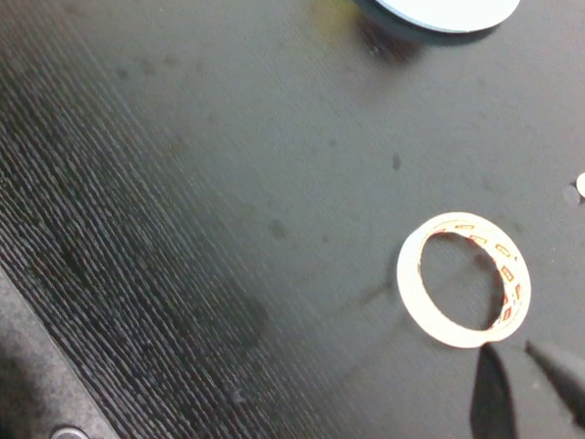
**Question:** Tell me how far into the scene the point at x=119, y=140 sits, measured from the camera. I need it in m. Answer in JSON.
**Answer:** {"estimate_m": 0.392}

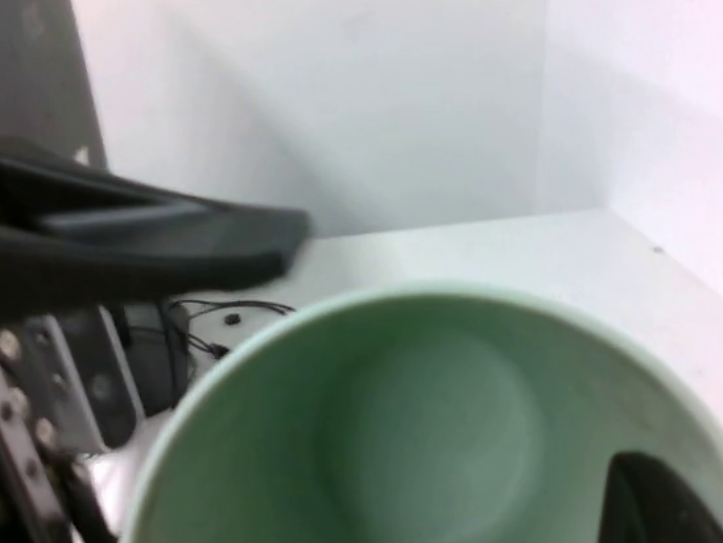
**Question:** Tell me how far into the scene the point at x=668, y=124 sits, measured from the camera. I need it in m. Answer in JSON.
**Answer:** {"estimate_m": 0.705}

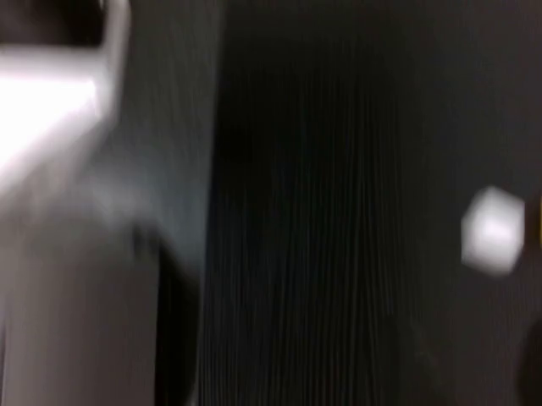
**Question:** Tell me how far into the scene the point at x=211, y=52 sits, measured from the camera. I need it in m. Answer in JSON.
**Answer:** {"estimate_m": 0.445}

